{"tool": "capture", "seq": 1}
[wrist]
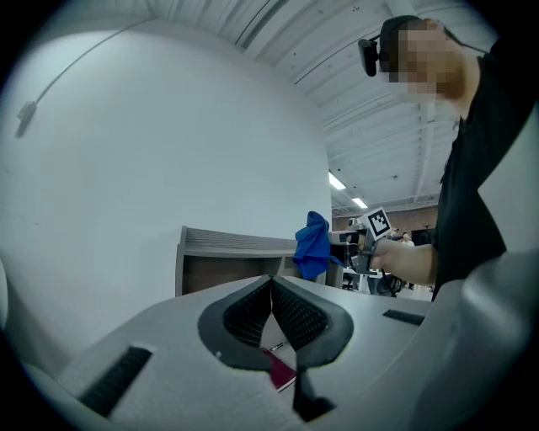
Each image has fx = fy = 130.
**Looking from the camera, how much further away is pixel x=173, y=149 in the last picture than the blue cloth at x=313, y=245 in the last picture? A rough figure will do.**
61 mm

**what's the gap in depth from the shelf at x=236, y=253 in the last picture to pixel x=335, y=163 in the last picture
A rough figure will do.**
2094 mm

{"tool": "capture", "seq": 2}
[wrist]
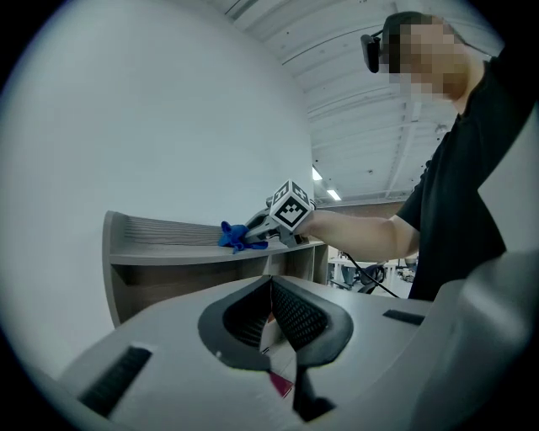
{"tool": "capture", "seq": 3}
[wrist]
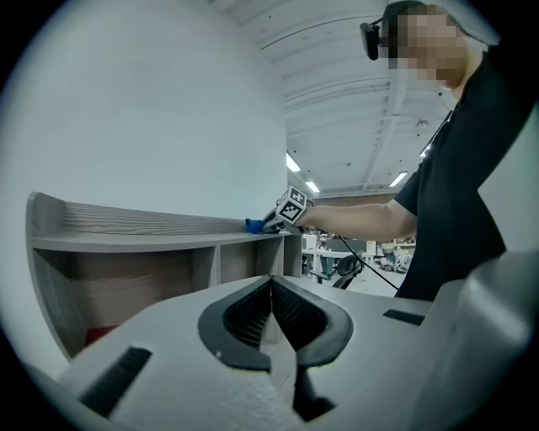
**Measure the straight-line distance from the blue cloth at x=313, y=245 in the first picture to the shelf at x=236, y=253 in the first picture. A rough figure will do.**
201 mm

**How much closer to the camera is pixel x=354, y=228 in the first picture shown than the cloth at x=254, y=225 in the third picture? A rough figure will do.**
177 mm

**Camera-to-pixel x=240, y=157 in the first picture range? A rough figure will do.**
522 mm

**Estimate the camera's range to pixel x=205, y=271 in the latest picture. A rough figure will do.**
262 mm

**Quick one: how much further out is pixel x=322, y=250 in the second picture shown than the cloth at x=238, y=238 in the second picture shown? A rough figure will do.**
430 mm

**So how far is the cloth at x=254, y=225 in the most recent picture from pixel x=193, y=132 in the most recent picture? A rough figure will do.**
369 mm

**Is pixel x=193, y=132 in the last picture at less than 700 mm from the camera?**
yes

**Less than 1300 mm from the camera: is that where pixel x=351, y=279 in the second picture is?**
no

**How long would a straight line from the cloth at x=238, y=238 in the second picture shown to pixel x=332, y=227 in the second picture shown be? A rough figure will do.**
228 mm

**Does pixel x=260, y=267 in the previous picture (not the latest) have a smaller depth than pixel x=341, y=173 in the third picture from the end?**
yes

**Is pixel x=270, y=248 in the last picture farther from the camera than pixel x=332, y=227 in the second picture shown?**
yes

